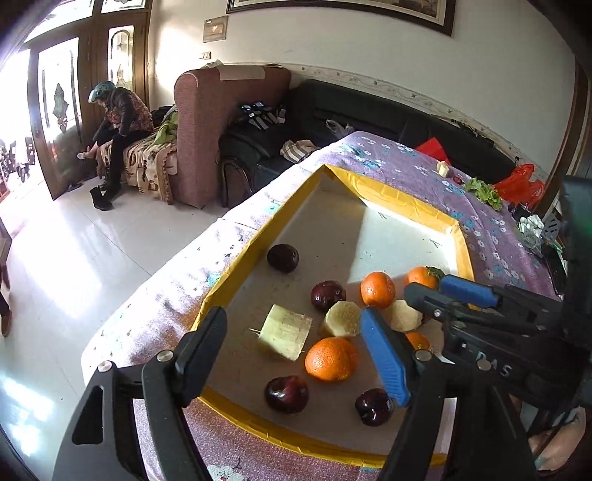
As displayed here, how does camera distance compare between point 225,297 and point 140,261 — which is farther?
point 140,261

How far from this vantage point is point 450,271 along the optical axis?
0.253 meters

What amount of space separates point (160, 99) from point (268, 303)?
3194 mm

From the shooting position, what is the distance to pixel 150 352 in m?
0.135

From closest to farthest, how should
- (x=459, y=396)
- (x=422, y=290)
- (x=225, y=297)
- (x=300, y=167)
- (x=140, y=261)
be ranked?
(x=459, y=396)
(x=422, y=290)
(x=225, y=297)
(x=300, y=167)
(x=140, y=261)

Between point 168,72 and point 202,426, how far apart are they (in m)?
3.141

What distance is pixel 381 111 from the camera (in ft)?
4.055

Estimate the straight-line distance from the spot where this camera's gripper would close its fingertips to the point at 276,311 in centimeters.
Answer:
2.8

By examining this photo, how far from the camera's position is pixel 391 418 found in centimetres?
12.9

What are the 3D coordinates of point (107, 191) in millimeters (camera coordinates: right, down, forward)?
(-1572, -479, 1383)

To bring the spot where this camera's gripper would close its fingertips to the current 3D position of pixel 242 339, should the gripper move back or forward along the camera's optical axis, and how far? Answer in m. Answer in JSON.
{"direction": "forward", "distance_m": 0.034}

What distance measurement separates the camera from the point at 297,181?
33.9 centimetres

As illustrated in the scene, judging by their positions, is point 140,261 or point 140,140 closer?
point 140,261

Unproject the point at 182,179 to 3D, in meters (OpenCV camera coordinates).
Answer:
(-0.709, -0.442, 1.273)

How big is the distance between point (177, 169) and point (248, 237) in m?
1.312

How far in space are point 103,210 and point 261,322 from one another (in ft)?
6.392

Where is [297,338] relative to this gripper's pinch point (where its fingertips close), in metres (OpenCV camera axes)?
(0.002, 0.025, 0.013)

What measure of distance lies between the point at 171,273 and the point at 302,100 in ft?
5.279

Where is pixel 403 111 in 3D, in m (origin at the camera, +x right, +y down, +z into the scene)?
(0.724, -0.910, 1.186)

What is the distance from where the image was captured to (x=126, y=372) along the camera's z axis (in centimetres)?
6.0

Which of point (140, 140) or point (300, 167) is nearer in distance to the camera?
point (300, 167)

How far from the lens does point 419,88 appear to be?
1.151 m

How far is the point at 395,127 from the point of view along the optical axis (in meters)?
1.242

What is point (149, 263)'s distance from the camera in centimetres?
109.6

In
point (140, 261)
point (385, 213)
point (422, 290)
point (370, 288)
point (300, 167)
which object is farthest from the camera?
point (140, 261)

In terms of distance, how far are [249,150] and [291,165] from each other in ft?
0.824

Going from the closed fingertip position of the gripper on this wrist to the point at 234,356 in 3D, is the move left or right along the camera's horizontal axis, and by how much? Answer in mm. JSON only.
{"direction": "left", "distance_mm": 45}
